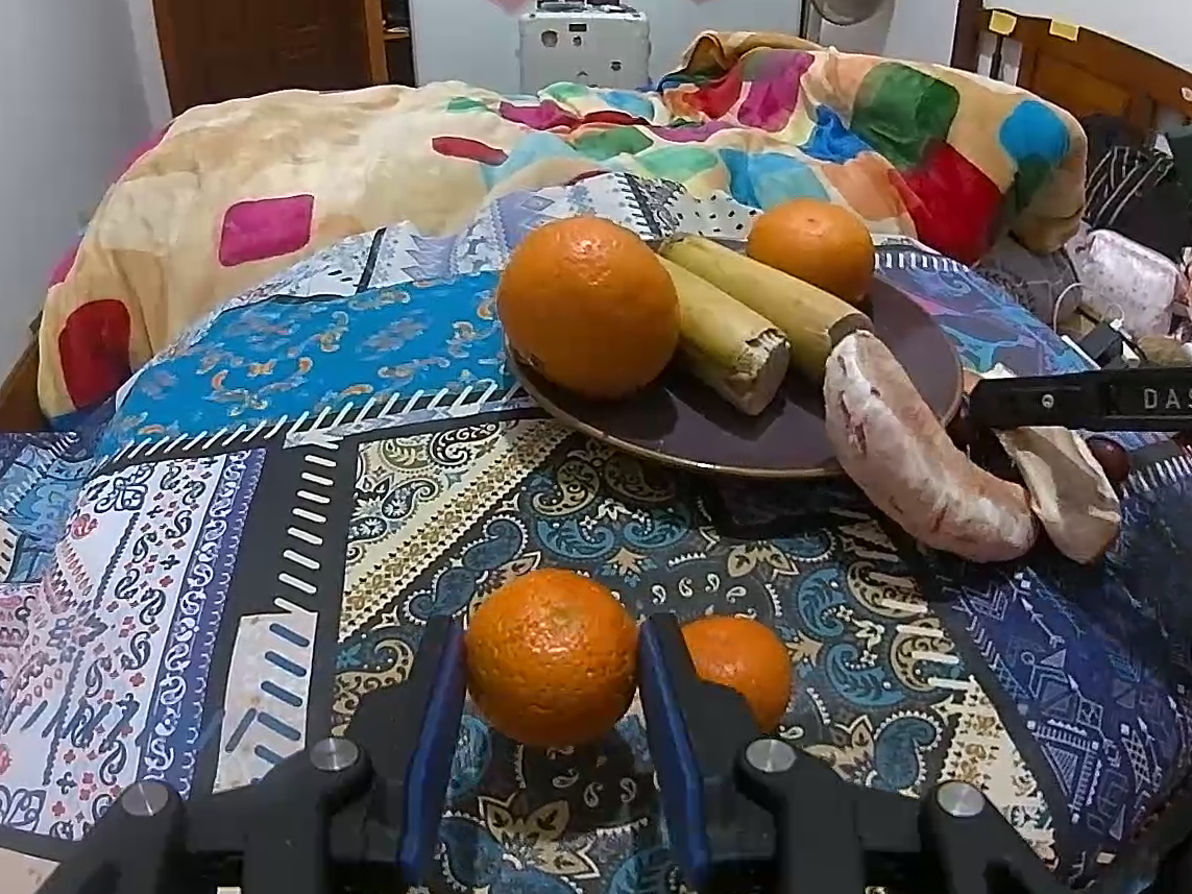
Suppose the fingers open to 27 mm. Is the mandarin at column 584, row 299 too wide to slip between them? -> yes
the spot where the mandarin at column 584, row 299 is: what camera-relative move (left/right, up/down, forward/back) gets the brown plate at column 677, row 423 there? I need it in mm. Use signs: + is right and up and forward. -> -34, +36, -30
